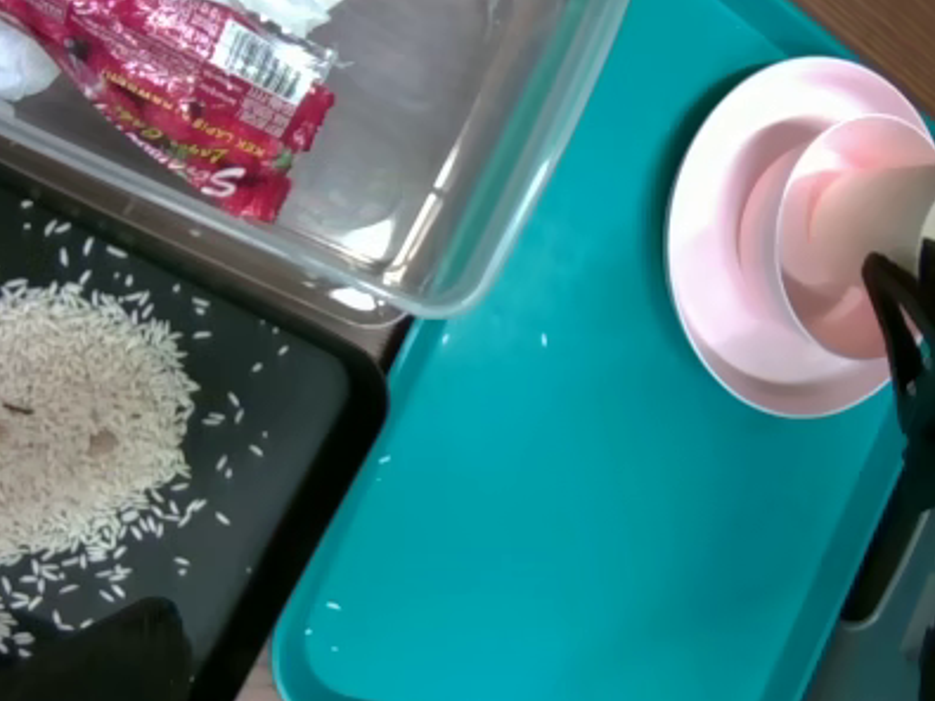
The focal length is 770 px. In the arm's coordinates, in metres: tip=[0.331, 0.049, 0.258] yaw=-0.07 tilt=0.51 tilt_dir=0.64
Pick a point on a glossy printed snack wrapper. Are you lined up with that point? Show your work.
Glossy printed snack wrapper: at (207, 86)
Spot straight below the gripper: (322, 371)
Gap right in the picture ≈ -0.041 m
Gap up in the picture ≈ 0.108 m
Picture right, in the arm's axes = (cos(yaw), sin(yaw)) = (cos(-0.07), sin(-0.07)) = (0.998, -0.070)
Picture up, in the arm's axes = (-sin(yaw), cos(yaw)) = (0.070, 0.998)
Move = gap right · picture right + gap up · picture up = -0.041 · (0.998, -0.070) + 0.108 · (0.070, 0.998) = (-0.033, 0.111) m
Target = tip + move = (0.331, 0.049) + (-0.033, 0.111) = (0.298, 0.160) m
Length of the move = √((-0.033)² + 0.111²) = 0.116 m
Lined up (within 0.02 m)? 0.116 ≥ 0.02, so no
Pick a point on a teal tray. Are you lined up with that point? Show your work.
Teal tray: at (564, 607)
Spot straight below the gripper: (322, 371)
Gap right in the picture ≈ 0.116 m
Gap up in the picture ≈ -0.129 m
Picture right, in the arm's axes = (cos(yaw), sin(yaw)) = (cos(-0.07), sin(-0.07)) = (0.998, -0.070)
Picture up, in the arm's axes = (-sin(yaw), cos(yaw)) = (0.070, 0.998)
Move = gap right · picture right + gap up · picture up = 0.116 · (0.998, -0.070) + (-0.129) · (0.070, 0.998) = (0.107, -0.137) m
Target = tip + move = (0.331, 0.049) + (0.107, -0.137) = (0.438, -0.088) m
Length of the move = √(0.107² + (-0.137)²) = 0.174 m
Lined up (within 0.02 m)? 0.174 ≥ 0.02, so no
